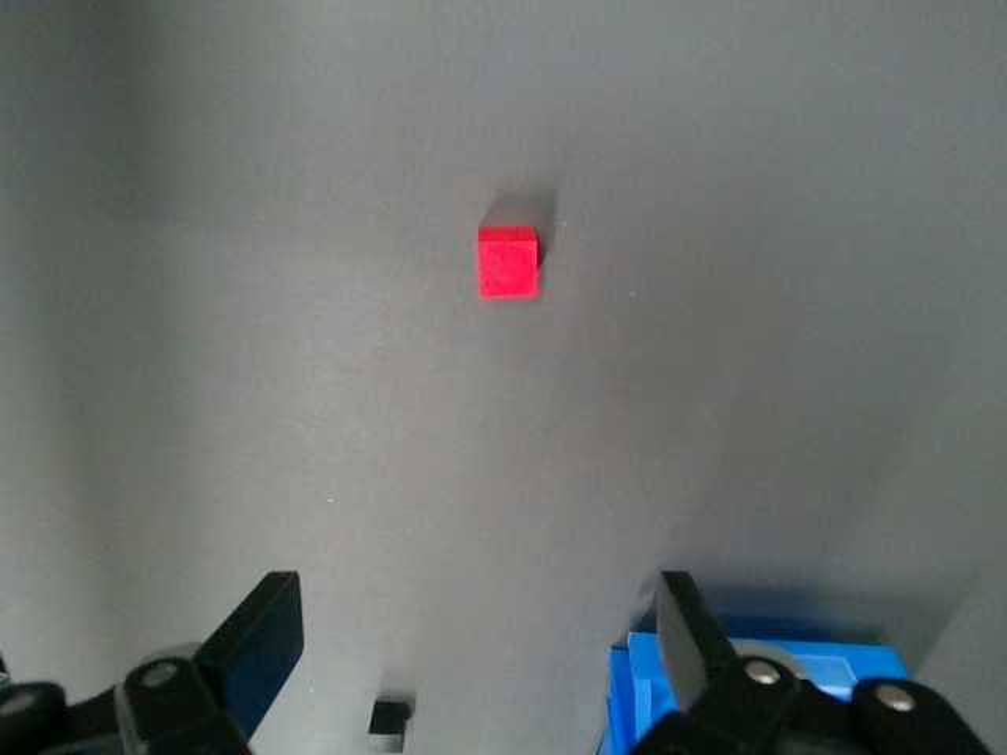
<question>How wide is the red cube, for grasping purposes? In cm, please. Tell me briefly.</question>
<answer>3.6cm, roughly.</answer>
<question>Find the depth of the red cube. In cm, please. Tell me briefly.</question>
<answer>About 36.5cm.</answer>
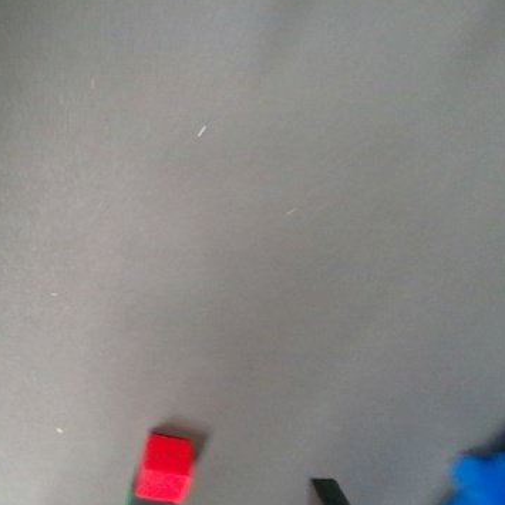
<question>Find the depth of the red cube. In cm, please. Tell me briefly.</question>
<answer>About 39.7cm.</answer>
